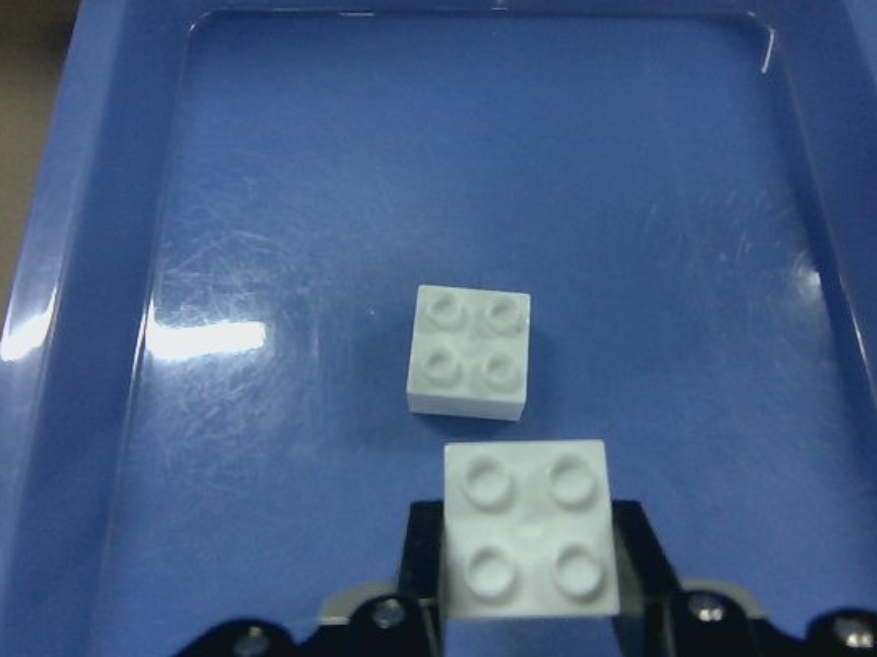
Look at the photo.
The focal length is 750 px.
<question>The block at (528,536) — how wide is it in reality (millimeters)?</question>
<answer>31 millimeters</answer>
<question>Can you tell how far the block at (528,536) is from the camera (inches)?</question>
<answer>5.4 inches</answer>
